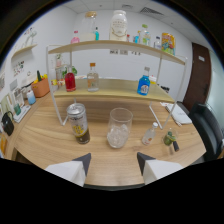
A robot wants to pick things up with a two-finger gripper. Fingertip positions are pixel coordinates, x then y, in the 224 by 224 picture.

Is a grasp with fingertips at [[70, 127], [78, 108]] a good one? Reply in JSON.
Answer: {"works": true}

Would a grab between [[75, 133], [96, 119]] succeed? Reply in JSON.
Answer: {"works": false, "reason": "misses"}

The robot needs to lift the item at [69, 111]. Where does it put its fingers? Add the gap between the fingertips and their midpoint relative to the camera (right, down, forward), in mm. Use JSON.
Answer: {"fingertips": [[65, 119], [89, 113]], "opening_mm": 75, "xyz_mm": [-102, 12, 245]}

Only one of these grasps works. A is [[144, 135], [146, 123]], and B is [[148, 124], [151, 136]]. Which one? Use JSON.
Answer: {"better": "B", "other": "slips"}

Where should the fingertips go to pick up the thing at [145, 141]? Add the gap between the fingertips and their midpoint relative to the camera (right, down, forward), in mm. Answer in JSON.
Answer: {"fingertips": [[146, 129], [157, 132]], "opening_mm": 44, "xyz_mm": [138, 65, 275]}

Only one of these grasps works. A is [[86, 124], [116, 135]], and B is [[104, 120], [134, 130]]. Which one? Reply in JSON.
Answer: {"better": "B", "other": "misses"}

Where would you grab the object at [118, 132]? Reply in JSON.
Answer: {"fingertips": [[105, 120], [134, 125]]}

